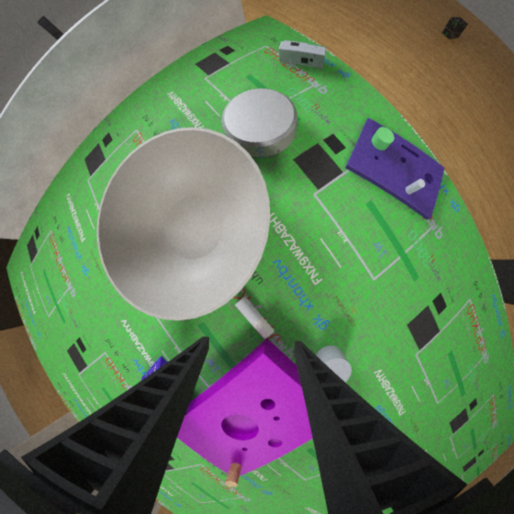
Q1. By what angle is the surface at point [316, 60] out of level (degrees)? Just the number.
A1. 90

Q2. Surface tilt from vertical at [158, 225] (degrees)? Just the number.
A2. 77

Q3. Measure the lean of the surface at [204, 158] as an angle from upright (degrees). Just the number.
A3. 36

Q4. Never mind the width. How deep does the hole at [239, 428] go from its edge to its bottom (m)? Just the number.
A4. 0.012

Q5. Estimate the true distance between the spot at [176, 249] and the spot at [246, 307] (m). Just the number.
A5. 0.106

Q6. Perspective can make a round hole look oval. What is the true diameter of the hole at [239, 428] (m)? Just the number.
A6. 0.043

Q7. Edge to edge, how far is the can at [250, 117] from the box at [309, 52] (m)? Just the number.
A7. 0.088

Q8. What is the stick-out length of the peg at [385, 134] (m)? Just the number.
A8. 0.020

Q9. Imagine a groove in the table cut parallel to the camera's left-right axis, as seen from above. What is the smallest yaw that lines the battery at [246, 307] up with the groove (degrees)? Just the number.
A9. 49

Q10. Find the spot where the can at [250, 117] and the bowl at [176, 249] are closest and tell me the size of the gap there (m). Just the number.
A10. 0.020

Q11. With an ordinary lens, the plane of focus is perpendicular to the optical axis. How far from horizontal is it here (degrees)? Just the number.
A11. 7

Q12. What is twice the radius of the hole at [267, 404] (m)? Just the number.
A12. 0.016

